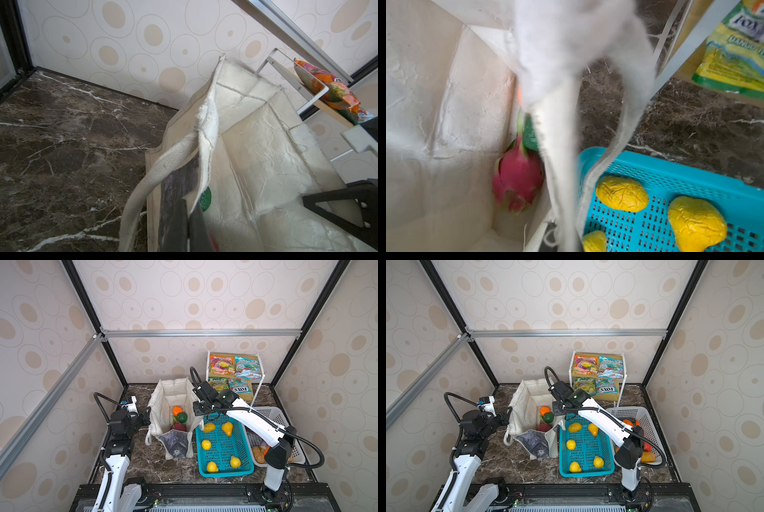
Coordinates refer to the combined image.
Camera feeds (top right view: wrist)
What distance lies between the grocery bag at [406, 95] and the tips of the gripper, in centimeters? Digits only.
20.1
